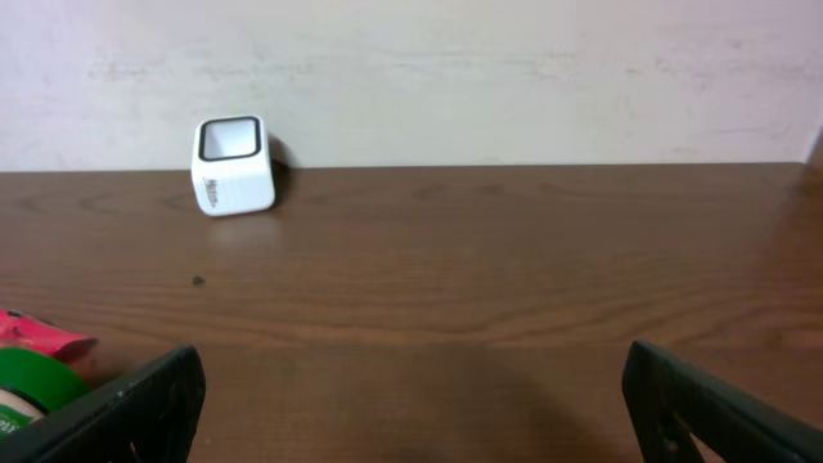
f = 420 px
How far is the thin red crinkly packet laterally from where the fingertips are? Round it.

Left 29 centimeters

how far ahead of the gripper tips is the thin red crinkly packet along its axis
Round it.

18 centimeters

